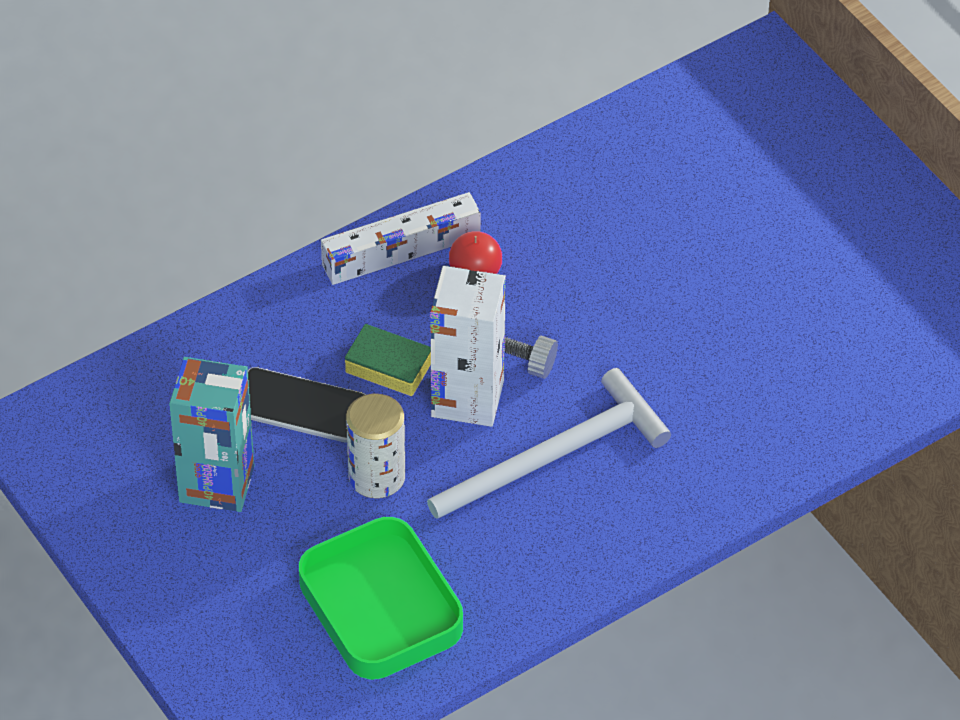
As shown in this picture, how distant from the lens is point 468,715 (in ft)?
17.14

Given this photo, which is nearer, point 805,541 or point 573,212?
point 573,212

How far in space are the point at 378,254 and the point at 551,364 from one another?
25.9 centimetres

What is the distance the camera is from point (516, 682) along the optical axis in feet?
17.25

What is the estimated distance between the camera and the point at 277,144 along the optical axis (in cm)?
587.7

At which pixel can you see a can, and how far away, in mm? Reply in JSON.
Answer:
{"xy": [376, 445], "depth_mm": 4270}

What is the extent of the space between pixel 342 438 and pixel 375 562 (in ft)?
0.59

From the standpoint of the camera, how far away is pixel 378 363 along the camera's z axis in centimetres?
443.9

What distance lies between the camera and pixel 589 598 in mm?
4270

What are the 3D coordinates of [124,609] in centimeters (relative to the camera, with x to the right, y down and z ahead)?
(-40.4, 28.4, 425.8)

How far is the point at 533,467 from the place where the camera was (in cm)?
436.5

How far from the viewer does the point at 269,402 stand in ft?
14.54

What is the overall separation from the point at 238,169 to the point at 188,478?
1.60 metres

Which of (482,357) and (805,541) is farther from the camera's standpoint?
(805,541)

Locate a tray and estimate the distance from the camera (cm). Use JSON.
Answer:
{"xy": [380, 597], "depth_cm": 426.6}

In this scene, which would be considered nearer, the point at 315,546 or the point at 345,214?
the point at 315,546

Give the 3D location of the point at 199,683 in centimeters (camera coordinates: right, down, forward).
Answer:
(-31.4, 36.2, 419.7)

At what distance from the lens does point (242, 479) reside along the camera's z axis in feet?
14.16

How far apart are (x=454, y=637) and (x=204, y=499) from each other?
1.140 feet
